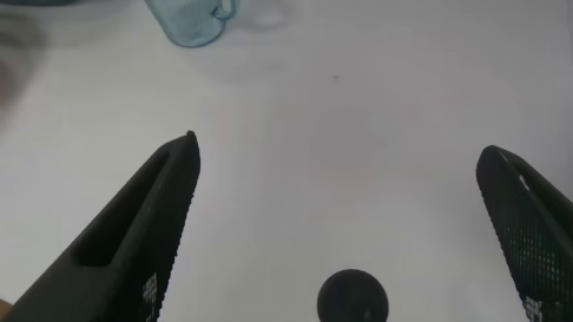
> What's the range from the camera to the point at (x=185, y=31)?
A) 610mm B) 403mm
B
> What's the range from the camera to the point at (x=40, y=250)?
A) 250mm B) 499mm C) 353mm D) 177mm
C
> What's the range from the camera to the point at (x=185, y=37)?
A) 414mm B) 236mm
A
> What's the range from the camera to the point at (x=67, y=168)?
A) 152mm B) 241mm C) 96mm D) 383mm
D
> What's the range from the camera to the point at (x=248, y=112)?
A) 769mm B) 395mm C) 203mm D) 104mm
B
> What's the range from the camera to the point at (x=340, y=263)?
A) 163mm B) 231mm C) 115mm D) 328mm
D
